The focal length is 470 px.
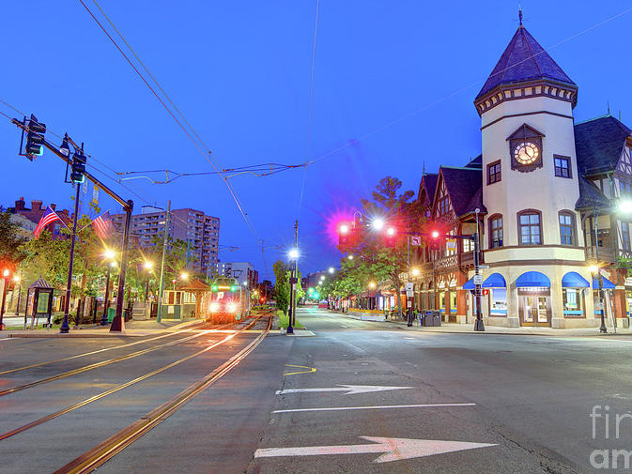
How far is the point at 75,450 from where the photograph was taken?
5.56 metres

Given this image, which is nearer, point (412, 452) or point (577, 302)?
point (412, 452)

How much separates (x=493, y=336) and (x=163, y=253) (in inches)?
894

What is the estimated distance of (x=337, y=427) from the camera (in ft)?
21.6

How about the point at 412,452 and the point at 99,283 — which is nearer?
the point at 412,452

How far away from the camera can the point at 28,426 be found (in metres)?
6.61

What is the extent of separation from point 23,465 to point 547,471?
5.33m

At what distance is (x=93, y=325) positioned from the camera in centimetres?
3466

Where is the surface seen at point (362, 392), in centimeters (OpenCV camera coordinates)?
(90, 300, 916)

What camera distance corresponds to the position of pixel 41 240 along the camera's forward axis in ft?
118

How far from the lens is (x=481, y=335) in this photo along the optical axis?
93.0 ft

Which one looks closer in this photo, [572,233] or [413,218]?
[572,233]

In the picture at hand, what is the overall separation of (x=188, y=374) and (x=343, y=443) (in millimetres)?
6890

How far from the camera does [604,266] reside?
36.5 meters

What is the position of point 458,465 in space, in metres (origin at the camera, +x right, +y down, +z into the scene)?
(1.49, 2.37, 4.90)

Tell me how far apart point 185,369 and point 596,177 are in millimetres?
38965

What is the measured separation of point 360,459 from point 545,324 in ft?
115

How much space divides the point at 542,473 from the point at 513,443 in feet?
3.40

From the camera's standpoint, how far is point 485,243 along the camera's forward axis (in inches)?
1549

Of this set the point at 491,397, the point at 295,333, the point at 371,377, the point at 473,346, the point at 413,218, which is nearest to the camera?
the point at 491,397

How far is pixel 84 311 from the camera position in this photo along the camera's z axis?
38.0m

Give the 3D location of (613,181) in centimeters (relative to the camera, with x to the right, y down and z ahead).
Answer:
(2498, -463, 3807)

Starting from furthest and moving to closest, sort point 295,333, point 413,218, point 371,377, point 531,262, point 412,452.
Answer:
1. point 413,218
2. point 531,262
3. point 295,333
4. point 371,377
5. point 412,452
